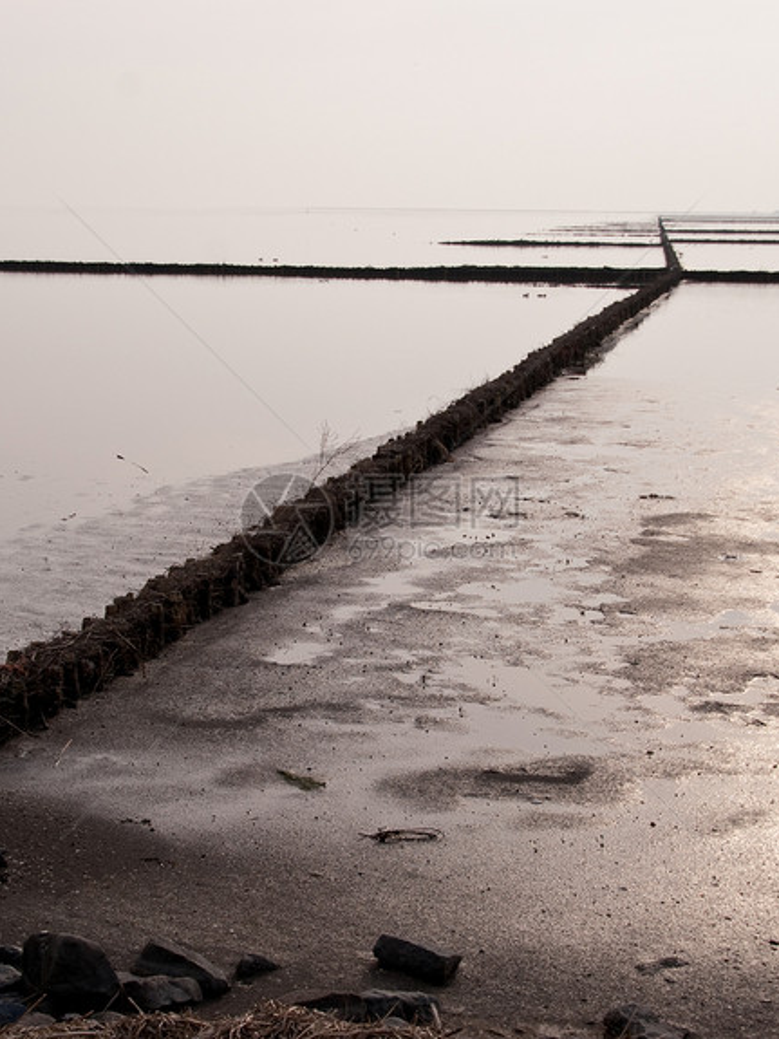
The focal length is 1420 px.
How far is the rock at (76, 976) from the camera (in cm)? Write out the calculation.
Endpoints: (22, 973), (117, 973)
True span ≈ 29.7 cm
Span in pixels = 117 − 22 = 95 px
Depth = focal length × true span / span in pixels = 1420 × 29.7 / 95 = 443.9 cm
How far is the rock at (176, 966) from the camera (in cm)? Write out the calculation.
Endpoints: (138, 954), (231, 988)
True span ≈ 32.1 cm
Span in pixels = √((231 − 138)² + (988 − 954)²) = 99 px
Depth = focal length × true span / span in pixels = 1420 × 32.1 / 99 = 460.4 cm
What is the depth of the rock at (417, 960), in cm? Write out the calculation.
Endpoints: (372, 948), (458, 973)
True span ≈ 29.7 cm
Span in pixels = √((458 − 372)² + (973 − 948)²) = 90 px
Depth = focal length × true span / span in pixels = 1420 × 29.7 / 90 = 468.6 cm
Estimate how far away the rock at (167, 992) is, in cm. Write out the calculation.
Endpoints: (122, 994), (202, 992)
True span ≈ 25.0 cm
Span in pixels = √((202 − 122)² + (994 − 992)²) = 80 px
Depth = focal length × true span / span in pixels = 1420 × 25.0 / 80 = 443.8 cm
